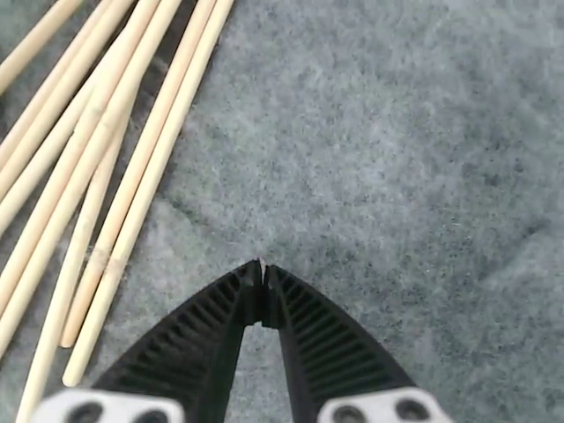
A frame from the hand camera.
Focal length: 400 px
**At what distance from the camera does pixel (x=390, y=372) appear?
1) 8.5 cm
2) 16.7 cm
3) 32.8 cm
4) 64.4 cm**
1

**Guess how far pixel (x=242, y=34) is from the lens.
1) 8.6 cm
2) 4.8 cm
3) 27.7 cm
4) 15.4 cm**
4

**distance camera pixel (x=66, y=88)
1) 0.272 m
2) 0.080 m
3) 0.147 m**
3

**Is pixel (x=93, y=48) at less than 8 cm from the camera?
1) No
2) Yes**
1

